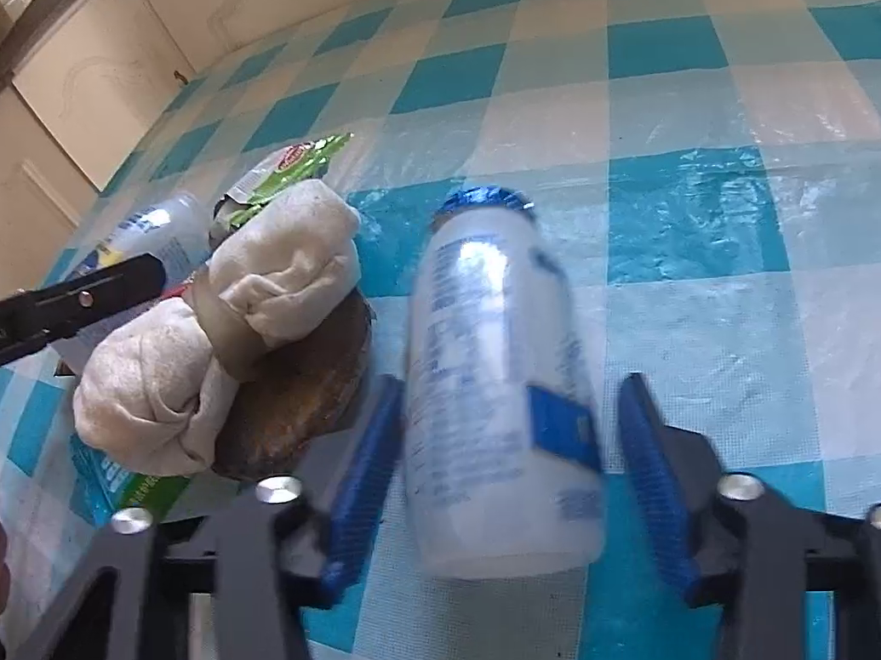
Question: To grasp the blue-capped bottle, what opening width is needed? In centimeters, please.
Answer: 3.8

